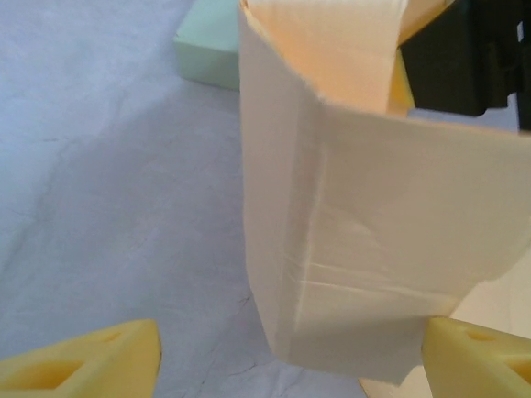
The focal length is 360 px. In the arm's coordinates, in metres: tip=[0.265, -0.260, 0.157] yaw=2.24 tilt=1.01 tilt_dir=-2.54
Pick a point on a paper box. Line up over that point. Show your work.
Paper box: at (381, 214)
Going straight down, the gripper lands at: (284, 350)
Offset right in the image ≈ 0.012 m
Offset up in the image ≈ 0.016 m
Image right, in the arm's axes = (cos(yaw), sin(yaw)) = (cos(2.24), sin(2.24)) = (-0.620, 0.784)
Image up, in the arm's axes = (-sin(yaw), cos(yaw)) = (-0.784, -0.620)
Move = offset right × image right + offset up × image up = 0.012 × (-0.620, 0.784) + 0.016 × (-0.784, -0.620) = (-0.020, -0.001) m
Goal = tip + move = (0.265, -0.260) + (-0.020, -0.001) = (0.245, -0.261) m
Distance to move = √((-0.020)² + (-0.001)²) = 0.02002 m
Lined up already (within 0.02 m)? 0.02002 ≥ 0.02, so no
